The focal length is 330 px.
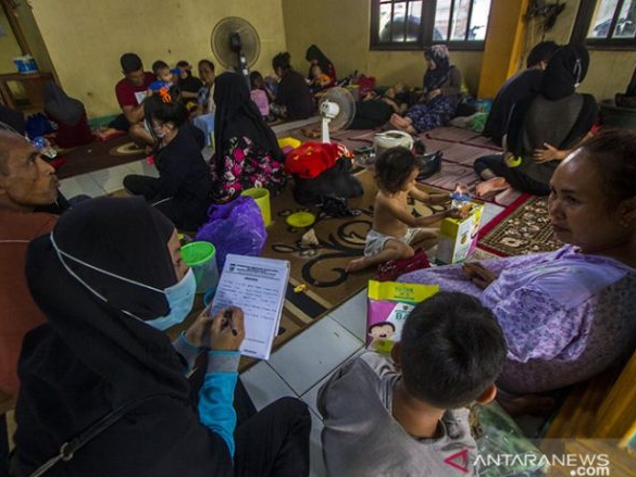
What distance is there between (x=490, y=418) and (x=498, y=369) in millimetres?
377

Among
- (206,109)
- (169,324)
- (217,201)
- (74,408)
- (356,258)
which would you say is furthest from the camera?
(206,109)

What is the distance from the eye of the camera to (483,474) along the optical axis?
87 centimetres

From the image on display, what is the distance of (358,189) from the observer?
9.34 ft

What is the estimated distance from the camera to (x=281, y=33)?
692cm

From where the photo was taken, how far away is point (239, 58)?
162 inches

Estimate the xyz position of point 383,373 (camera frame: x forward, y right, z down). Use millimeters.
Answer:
(875, 171, 351)

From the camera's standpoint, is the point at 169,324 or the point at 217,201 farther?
the point at 217,201

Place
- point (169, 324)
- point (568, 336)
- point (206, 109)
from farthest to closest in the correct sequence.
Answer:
point (206, 109)
point (169, 324)
point (568, 336)

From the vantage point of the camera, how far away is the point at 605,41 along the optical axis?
3.66m

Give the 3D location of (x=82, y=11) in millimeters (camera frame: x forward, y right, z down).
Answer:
(4805, -3384, -3266)

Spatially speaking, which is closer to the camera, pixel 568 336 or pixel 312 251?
pixel 568 336

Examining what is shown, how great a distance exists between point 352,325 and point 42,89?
18.7ft

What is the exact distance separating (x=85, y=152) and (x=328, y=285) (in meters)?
4.14

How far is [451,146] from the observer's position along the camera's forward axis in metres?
3.86

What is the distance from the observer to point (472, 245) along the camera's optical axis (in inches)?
80.6

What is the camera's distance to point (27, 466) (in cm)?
67

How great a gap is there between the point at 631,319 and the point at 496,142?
3478mm

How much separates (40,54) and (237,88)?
460 cm

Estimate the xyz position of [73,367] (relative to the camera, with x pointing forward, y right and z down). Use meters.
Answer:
(0.69, -0.49, 0.26)

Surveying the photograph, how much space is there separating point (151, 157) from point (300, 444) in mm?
3625

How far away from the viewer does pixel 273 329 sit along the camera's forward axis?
49.1 inches

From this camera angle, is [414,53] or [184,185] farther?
[414,53]
